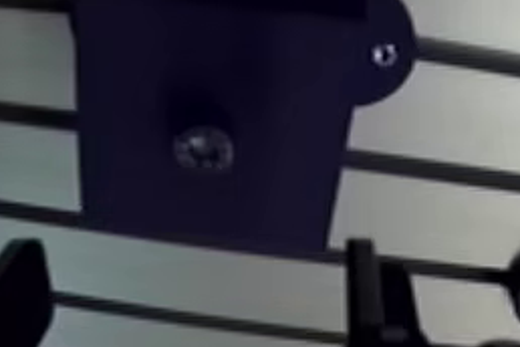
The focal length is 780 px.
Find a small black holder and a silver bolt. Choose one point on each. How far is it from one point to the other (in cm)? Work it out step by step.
Small black holder: at (242, 31), depth: about 18.8 cm
Silver bolt: at (204, 148), depth: about 20.2 cm
Difference across the image: about 3.1 cm
Depth difference = 20.2 - 18.8 = 1.4 cm
Distance = sqrt(difference across the image^2 + depth difference^2) = sqrt(3.1^2 + 1.4^2) = 3.4 cm
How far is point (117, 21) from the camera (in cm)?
18.6
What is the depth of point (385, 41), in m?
0.25
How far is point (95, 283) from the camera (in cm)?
33.8
